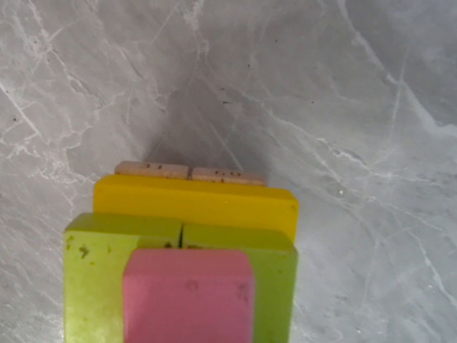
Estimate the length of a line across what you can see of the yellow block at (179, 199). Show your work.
Actual span ≈ 5.9 cm
Edges: (95, 187), (297, 216)
Apparent span = √((297 − 95)² + (216 − 187)²) = 204 px
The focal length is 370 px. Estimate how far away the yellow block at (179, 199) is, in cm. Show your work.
Depth = focal length × actual span / apparent span = 370 × 5.9 / 204 = 10.7 cm
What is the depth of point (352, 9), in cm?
15.2
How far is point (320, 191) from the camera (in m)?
0.165
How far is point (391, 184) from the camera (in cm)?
16.3
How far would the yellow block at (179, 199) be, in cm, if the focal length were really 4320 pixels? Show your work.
Depth = focal length × actual span / apparent span = 4320 × 5.9 / 204 = 124.9 cm
